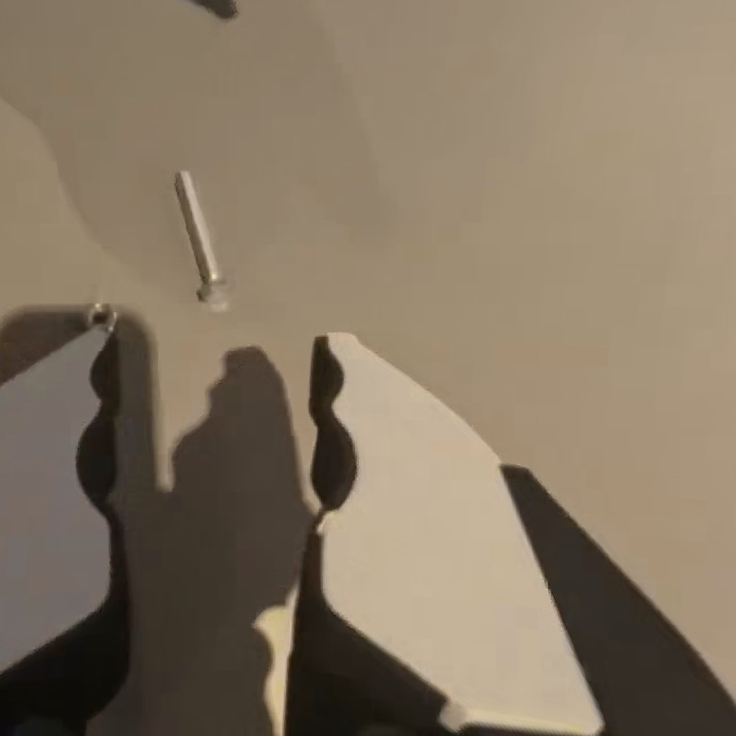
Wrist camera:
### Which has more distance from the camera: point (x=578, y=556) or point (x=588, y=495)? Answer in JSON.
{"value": "point (x=588, y=495)"}

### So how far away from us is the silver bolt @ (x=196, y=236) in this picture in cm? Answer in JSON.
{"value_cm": 20.7}

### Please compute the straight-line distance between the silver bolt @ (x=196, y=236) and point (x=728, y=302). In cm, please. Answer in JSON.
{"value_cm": 18.6}

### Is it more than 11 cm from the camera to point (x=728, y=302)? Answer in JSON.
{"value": true}

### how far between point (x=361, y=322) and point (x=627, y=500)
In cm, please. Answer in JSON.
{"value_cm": 10.2}

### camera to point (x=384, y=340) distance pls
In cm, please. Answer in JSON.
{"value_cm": 22.3}

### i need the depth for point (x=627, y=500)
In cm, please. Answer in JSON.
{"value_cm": 23.4}

